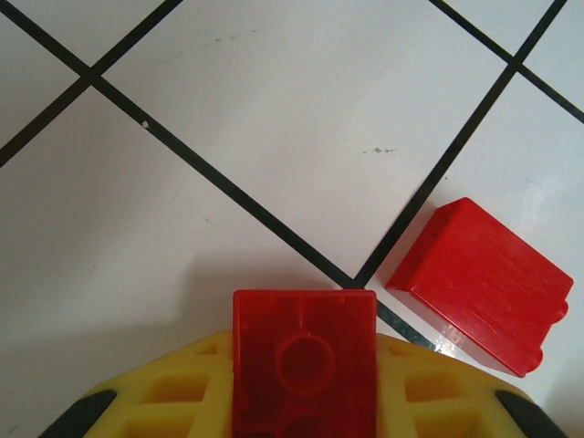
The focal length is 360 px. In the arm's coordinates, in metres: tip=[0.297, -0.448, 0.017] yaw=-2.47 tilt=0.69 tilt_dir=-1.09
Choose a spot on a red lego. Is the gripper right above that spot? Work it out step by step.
Red lego: at (305, 362)
Where the gripper would land: (292, 349)
Offset right in the image ≈ -0.002 m
Offset up in the image ≈ 0.002 m
Image right, in the arm's axes = (cos(yaw), sin(yaw)) = (cos(-2.47), sin(-2.47)) = (-0.783, -0.622)
Image up, in the arm's axes = (-sin(yaw), cos(yaw)) = (0.622, -0.783)
Move = offset right * image right + offset up * image up = -0.002 * (-0.783, -0.622) + 0.002 * (0.622, -0.783) = (0.003, 0.000) m
New position = tip + move = (0.297, -0.448) + (0.003, 0.000) = (0.300, -0.448) m
Distance to move = sqrt(0.003^2 + 0.000^2) = 0.003 m
Lined up (within 0.02 m)? 0.003 < 0.02, so yes
